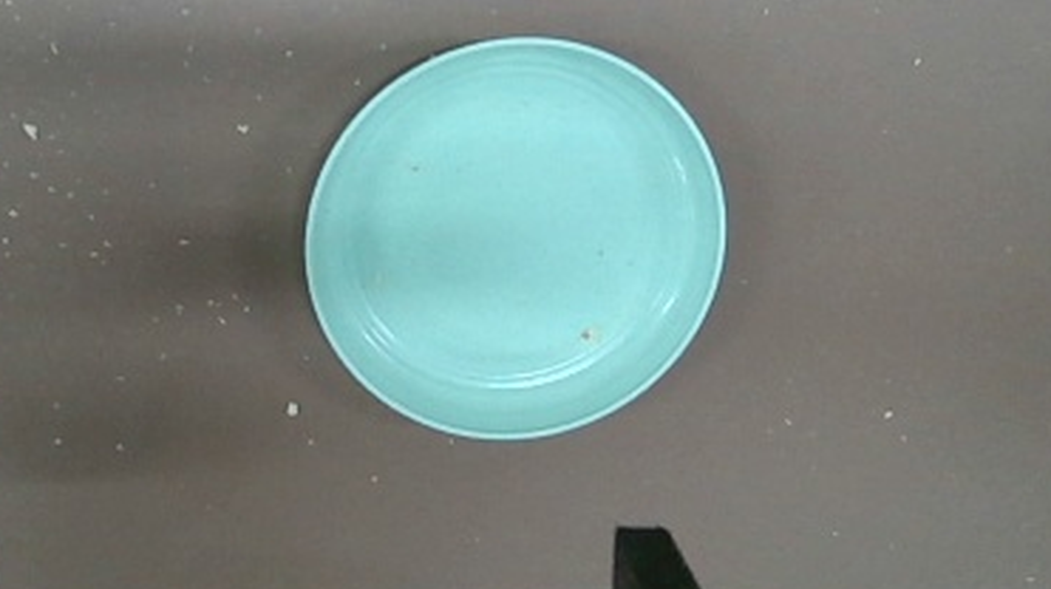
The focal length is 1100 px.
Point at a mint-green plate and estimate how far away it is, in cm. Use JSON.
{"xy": [514, 244], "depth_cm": 53.3}
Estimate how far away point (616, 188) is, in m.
0.526
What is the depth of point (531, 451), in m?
0.566
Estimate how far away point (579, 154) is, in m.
0.521
